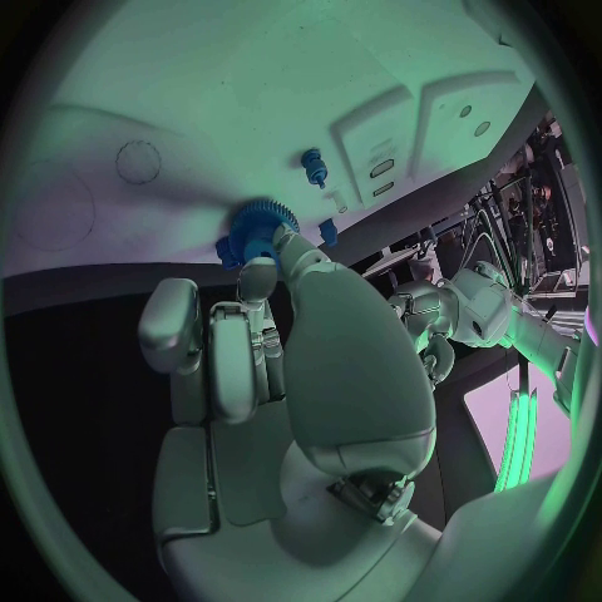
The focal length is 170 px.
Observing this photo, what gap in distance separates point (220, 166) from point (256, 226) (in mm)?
47

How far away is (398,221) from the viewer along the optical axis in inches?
11.81

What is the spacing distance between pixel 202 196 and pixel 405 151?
0.512 ft

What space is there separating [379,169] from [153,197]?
6.48 inches

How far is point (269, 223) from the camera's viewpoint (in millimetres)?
121

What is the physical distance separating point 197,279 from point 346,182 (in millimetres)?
210

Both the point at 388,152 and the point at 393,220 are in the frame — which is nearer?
the point at 388,152

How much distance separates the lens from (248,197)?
0.111 m

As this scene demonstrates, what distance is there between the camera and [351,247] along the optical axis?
0.381m

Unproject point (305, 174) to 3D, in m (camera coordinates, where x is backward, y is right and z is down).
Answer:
(-0.112, 0.007, -0.074)

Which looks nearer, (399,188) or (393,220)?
(399,188)

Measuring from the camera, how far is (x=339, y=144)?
0.303 feet

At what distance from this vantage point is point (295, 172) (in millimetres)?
106

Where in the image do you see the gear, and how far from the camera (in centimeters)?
(257, 231), 11.9 centimeters

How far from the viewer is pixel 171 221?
9.3cm

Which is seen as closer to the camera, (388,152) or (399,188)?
(388,152)

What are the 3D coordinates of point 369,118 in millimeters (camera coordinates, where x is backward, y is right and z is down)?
(-70, 42, -84)

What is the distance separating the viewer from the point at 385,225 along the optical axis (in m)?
0.298
